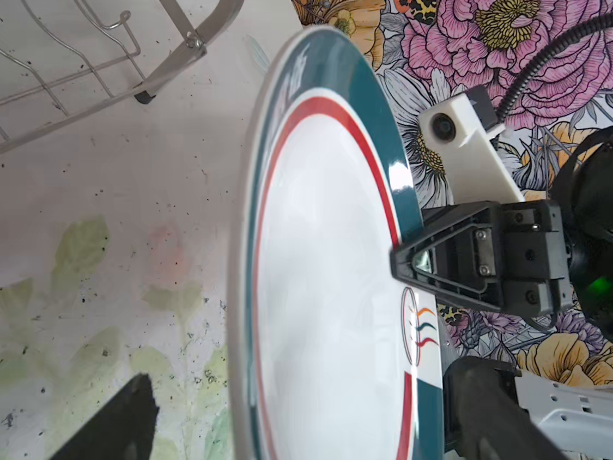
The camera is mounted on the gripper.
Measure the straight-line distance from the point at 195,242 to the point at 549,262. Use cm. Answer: approx. 26.1 cm
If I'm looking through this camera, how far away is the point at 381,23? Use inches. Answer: approx. 25.8 in
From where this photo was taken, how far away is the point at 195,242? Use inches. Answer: approx. 12.6 in
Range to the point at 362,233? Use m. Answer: approx. 0.188 m
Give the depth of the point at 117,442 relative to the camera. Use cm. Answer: approx. 7.7 cm
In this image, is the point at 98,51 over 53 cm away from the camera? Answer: no
